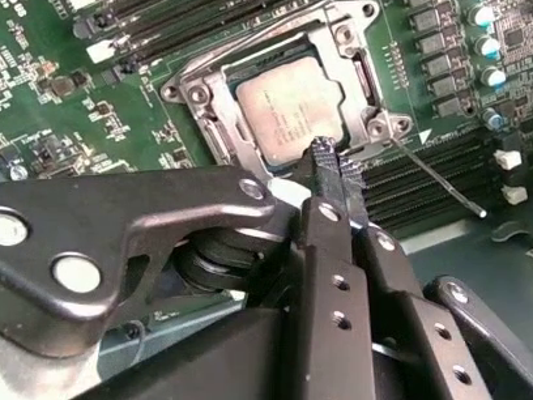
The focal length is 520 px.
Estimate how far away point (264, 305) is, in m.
0.106
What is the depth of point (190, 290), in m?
0.108
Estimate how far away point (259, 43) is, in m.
0.225
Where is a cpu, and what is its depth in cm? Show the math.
Position in the image: (284, 114)
Edge pixels: (250, 130), (338, 89)
Span in the image = sqrt((338 - 250)^2 + (130 - 89)^2) = 97 px
Real span ≈ 4.3 cm
Depth = focal length * real span / span in the image = 520 * 4.3 / 97 = 23.1 cm
